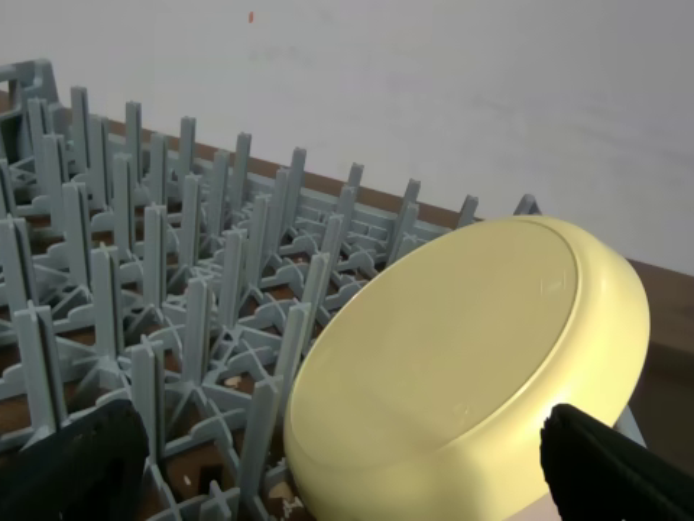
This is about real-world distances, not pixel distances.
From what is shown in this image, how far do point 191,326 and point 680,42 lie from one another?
0.56 m

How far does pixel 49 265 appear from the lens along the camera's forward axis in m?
0.34

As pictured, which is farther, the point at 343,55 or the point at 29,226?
the point at 343,55

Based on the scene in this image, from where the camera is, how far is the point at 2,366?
271mm

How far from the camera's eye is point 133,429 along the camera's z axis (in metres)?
0.09

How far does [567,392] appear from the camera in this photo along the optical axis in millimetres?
147

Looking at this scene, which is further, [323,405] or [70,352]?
[70,352]

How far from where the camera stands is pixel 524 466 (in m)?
0.14

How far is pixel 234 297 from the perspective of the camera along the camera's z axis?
1.008ft

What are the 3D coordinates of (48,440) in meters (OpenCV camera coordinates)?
(-0.047, 0.028, 0.072)

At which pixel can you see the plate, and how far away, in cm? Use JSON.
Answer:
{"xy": [485, 361], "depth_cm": 17.3}

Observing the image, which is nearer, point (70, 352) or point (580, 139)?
point (70, 352)

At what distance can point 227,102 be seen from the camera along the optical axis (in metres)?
0.58

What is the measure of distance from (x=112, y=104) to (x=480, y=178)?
1.591ft

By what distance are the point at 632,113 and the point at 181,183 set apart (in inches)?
19.67

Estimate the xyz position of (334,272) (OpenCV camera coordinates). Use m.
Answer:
(-0.011, 0.011, 0.405)

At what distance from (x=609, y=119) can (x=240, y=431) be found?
52.1 centimetres

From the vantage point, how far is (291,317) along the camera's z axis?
0.785 ft
